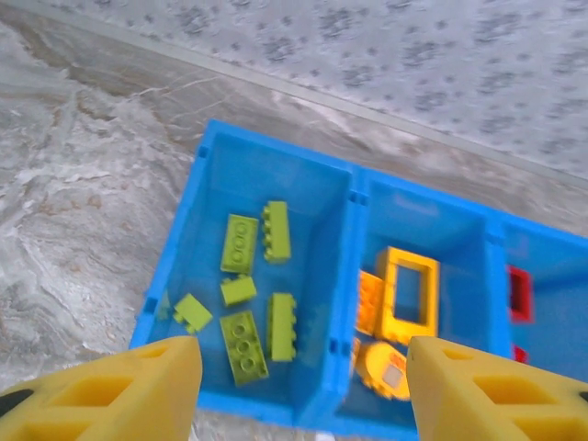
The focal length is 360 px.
<question>tcp to the green legos along the approach axis, how far</question>
<answer>Approximately 194mm</answer>
<question>Must the jaws be moved left so they line up with the green legos? Yes or no?</question>
<answer>Yes</answer>
